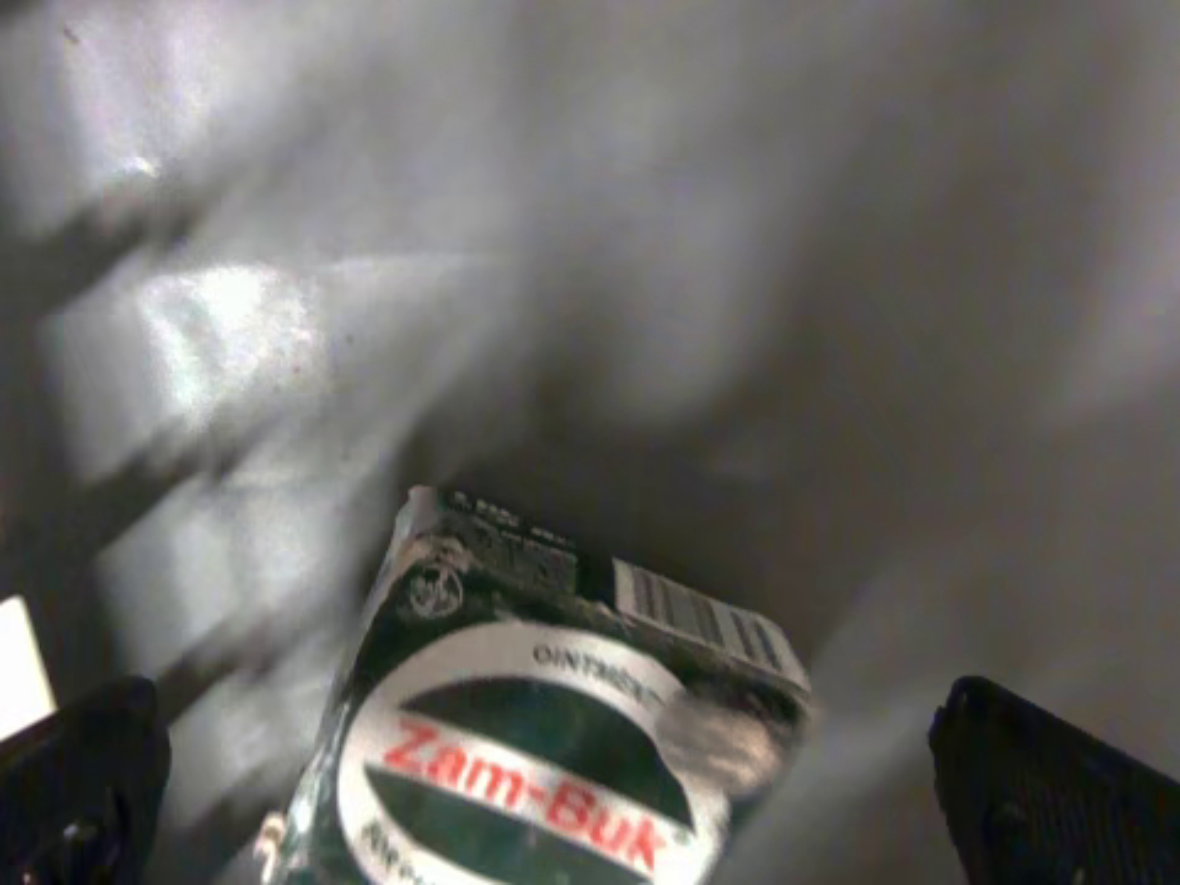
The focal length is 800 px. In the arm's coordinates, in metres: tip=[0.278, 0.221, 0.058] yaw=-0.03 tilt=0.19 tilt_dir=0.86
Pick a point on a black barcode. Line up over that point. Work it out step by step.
Black barcode: at (660, 601)
Going straight down, the gripper lands at: (526, 688)
Gap right in the image ≈ 0.023 m
Gap up in the image ≈ 0.002 m
Image right, in the arm's axes = (cos(yaw), sin(yaw)) = (cos(-0.03), sin(-0.03)) = (1.000, -0.030)
Image up, in the arm's axes = (-sin(yaw), cos(yaw)) = (0.030, 1.000)
Move = gap right × image right + gap up × image up = 0.023 × (1.000, -0.030) + 0.002 × (0.030, 1.000) = (0.023, 0.001) m
Goal = tip + move = (0.278, 0.221) + (0.023, 0.001) = (0.301, 0.222) m
Distance to move = √(0.023² + 0.001²) = 0.023 m
Lined up already (within 0.02 m)? 0.023 ≥ 0.02, so no
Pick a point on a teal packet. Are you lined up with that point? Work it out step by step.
Teal packet: at (571, 704)
Going straight down, the gripper lands at: (526, 688)
Gap right in the image ≈ 0.006 m
Gap up in the image ≈ -0.003 m
Image right, in the arm's axes = (cos(yaw), sin(yaw)) = (cos(-0.03), sin(-0.03)) = (1.000, -0.030)
Image up, in the arm's axes = (-sin(yaw), cos(yaw)) = (0.030, 1.000)
Move = gap right × image right + gap up × image up = 0.006 × (1.000, -0.030) + (-0.003) × (0.030, 1.000) = (0.006, -0.003) m
Goal = tip + move = (0.278, 0.221) + (0.006, -0.003) = (0.284, 0.218) m
Distance to move = √(0.006² + (-0.003)²) = 0.007 m
Lined up (within 0.02 m)? 0.007 < 0.02, so yes
